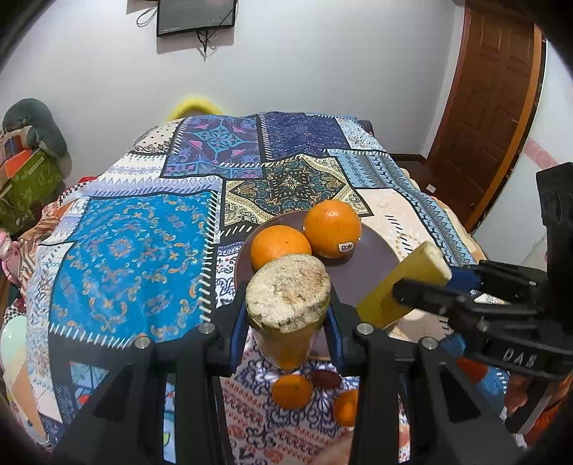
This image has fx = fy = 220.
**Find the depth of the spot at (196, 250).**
The spot at (196, 250) sits about 25.9 cm away.

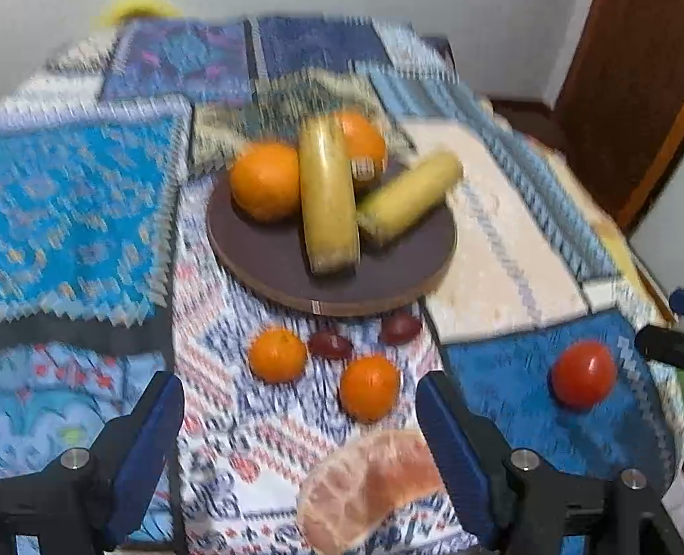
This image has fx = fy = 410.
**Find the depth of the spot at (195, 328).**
The spot at (195, 328) sits about 24.0 cm away.

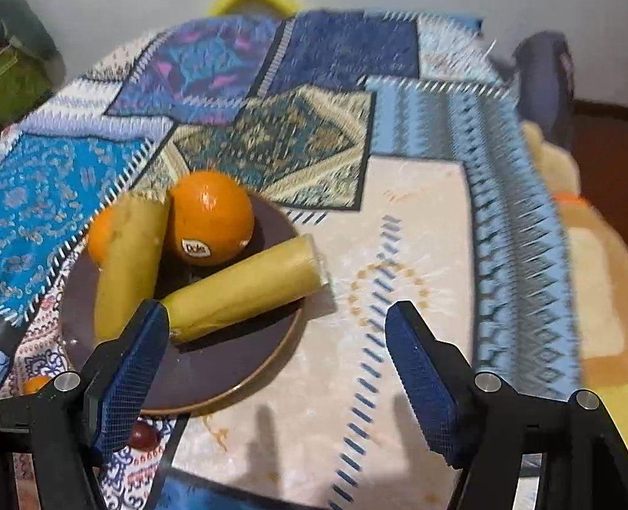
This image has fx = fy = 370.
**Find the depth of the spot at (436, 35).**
The spot at (436, 35) sits about 42.8 cm away.

